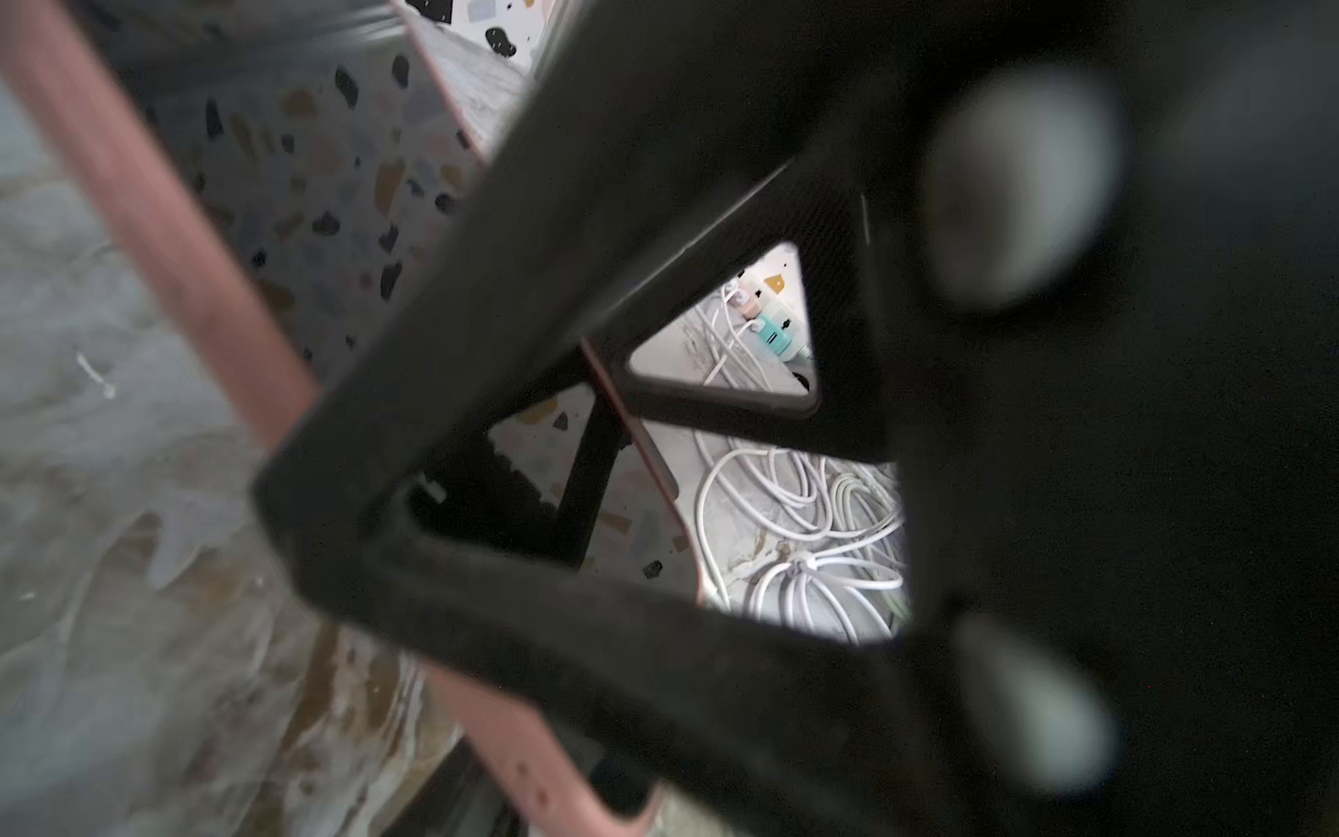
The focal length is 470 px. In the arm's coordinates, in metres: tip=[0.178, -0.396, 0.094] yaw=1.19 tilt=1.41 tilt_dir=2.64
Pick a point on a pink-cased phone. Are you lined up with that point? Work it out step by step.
Pink-cased phone: pixel (523, 739)
Where the gripper would land if it went straight down: (507, 807)
Offset right in the picture ≈ -0.036 m (as if seen from straight overhead; perspective puts the point's pixel right of the landing spot)
Offset up in the picture ≈ -0.021 m (as if seen from straight overhead; perspective puts the point's pixel above the landing spot)
Picture right, in the arm's axes = (cos(yaw), sin(yaw)) = (cos(1.19), sin(1.19)) = (0.372, 0.928)
Picture up, in the arm's axes = (-sin(yaw), cos(yaw)) = (-0.928, 0.372)
Move = offset right × picture right + offset up × picture up = -0.036 × (0.372, 0.928) + (-0.021) × (-0.928, 0.372) = (0.006, -0.041) m
Target = tip + move = (0.178, -0.396) + (0.006, -0.041) = (0.184, -0.437) m
Distance to move = √(0.006² + (-0.041)²) = 0.041 m
Lined up (within 0.02 m)? 0.041 ≥ 0.02, so no
